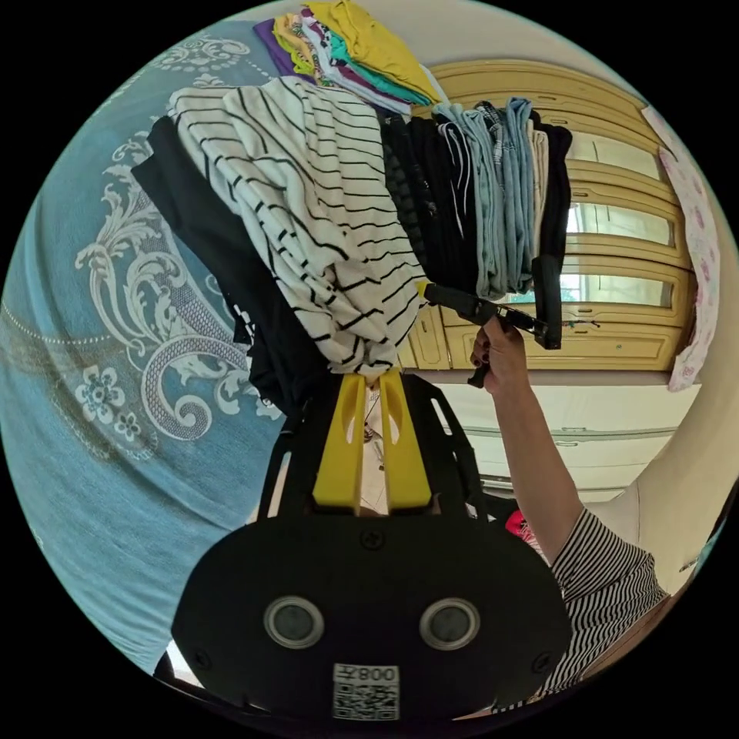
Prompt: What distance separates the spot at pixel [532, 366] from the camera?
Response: Maybe 133.7 cm.

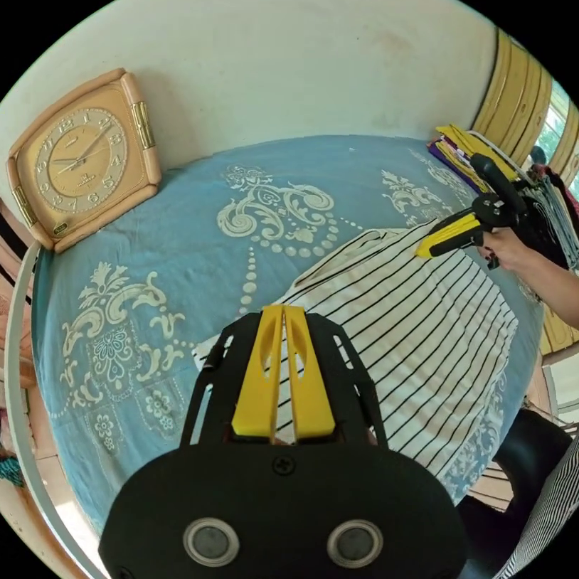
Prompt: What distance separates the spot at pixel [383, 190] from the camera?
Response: Maybe 50.2 cm.

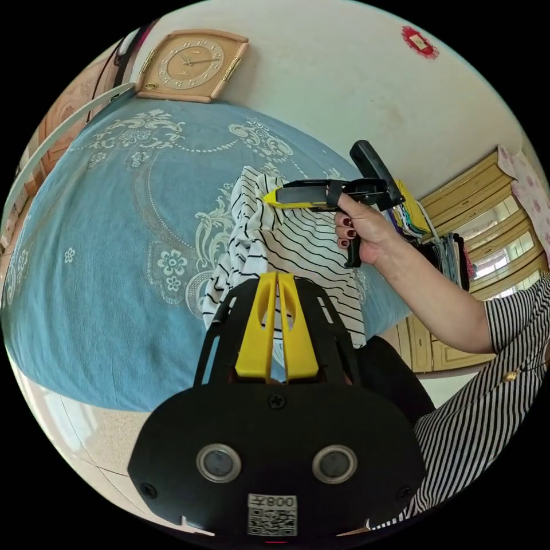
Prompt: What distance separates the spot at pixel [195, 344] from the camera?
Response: Maybe 18.8 cm.

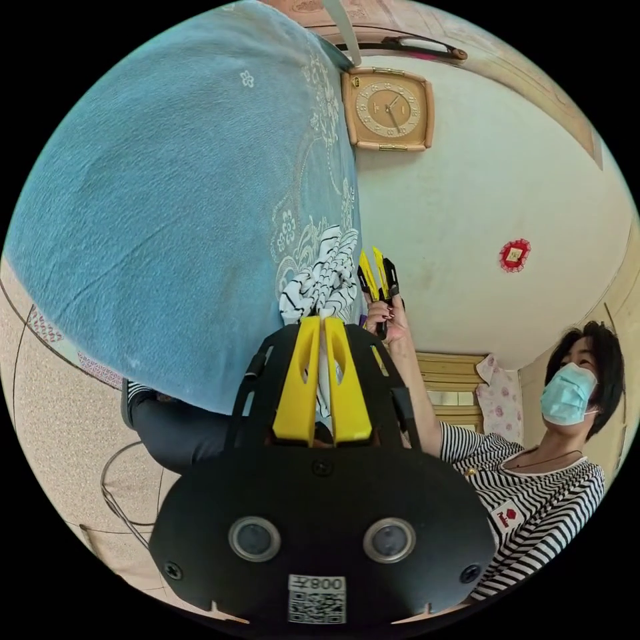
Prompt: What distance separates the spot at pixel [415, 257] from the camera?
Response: Maybe 117.3 cm.

